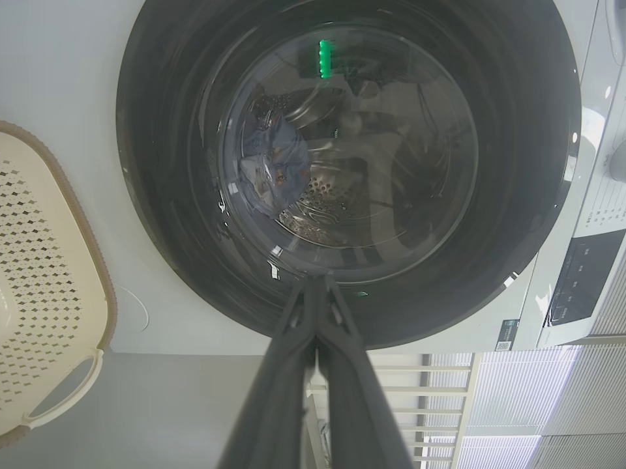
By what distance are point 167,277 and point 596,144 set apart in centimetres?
57.3

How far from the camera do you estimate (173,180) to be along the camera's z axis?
1.234 feet

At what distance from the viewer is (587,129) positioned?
0.328 meters

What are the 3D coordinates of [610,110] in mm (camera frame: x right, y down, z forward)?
(316, -133, 318)

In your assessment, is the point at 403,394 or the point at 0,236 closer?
the point at 0,236

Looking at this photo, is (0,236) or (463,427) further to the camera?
(463,427)

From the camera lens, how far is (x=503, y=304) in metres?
0.435

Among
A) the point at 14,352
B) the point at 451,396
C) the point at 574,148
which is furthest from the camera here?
the point at 451,396

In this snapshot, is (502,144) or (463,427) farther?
(463,427)

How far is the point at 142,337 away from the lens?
0.548 meters

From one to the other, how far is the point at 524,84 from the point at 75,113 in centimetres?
48.4

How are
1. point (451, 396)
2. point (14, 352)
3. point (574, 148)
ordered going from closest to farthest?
point (574, 148) < point (14, 352) < point (451, 396)

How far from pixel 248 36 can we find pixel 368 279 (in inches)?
12.31

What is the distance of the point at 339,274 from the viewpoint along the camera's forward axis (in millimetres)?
440

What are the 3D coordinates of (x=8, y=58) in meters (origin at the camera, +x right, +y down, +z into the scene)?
(-0.342, -0.199, 0.357)

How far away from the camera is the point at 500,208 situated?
35.0cm

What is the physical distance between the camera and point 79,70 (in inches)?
13.99

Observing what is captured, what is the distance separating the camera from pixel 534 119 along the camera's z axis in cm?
30.3

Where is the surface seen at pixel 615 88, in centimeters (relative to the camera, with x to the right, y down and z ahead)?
(31.3, -15.3, 30.8)

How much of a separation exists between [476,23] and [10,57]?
0.492 meters

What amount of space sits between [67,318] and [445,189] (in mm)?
533

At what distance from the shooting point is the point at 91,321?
1.415 feet

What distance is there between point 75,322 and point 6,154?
22.3cm
